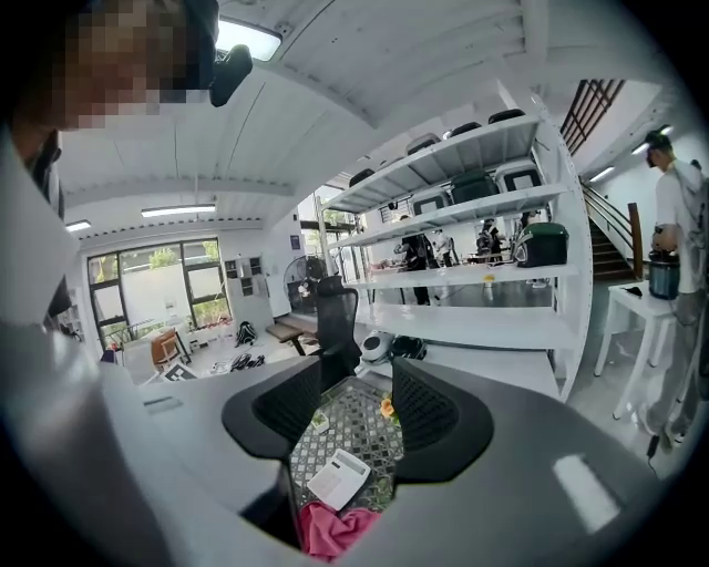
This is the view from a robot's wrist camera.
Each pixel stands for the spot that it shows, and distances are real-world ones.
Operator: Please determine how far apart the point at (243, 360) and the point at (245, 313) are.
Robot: 7.3 ft
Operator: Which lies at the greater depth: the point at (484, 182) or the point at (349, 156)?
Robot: the point at (349, 156)
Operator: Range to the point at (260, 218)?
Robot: 13.5 ft
